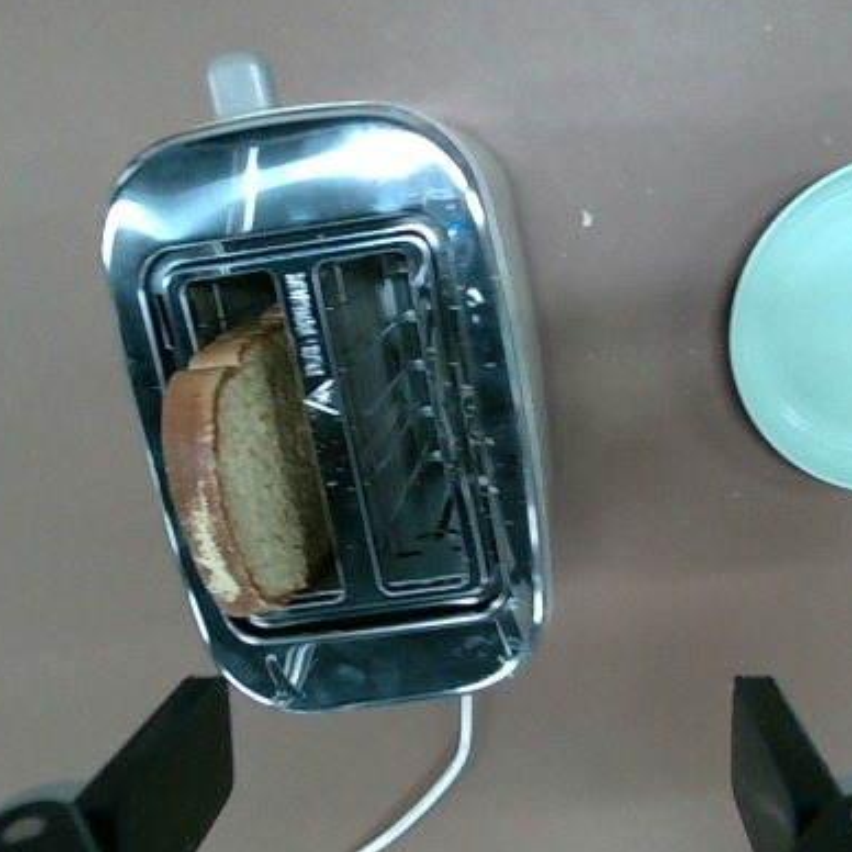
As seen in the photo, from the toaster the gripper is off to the right.
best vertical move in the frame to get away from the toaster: down
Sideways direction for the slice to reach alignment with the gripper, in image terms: right.
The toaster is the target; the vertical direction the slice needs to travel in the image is up.
